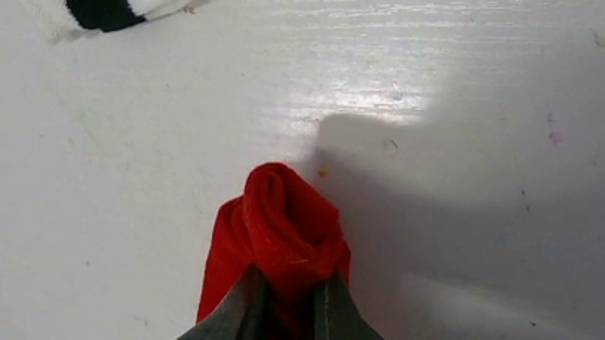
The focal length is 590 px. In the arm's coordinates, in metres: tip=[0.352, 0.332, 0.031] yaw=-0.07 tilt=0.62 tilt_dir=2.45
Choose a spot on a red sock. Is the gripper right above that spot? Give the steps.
Red sock: at (279, 227)
Where the gripper would land: (331, 242)
Offset right in the image: about 0.002 m
Offset up in the image: about 0.020 m
Image right, in the arm's axes = (cos(yaw), sin(yaw)) = (cos(-0.07), sin(-0.07)) = (0.998, -0.070)
Image up, in the arm's axes = (-sin(yaw), cos(yaw)) = (0.070, 0.998)
Move = offset right * image right + offset up * image up = 0.002 * (0.998, -0.070) + 0.020 * (0.070, 0.998) = (0.003, 0.020) m
New position = tip + move = (0.352, 0.332) + (0.003, 0.020) = (0.355, 0.352) m
Length of the move = sqrt(0.003^2 + 0.020^2) = 0.02022 m
Lined up (within 0.02 m)? 0.02022 >= 0.02, so no
